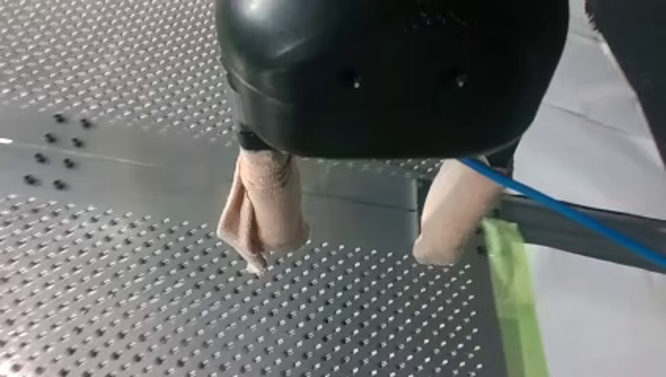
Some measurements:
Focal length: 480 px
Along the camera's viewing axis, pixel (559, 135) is 762 mm out.
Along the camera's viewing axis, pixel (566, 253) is 630 mm out.
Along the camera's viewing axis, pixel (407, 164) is 644 mm out.
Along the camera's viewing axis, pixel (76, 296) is 465 mm out.
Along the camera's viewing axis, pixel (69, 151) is 547 mm out.
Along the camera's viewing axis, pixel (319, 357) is 484 mm out.
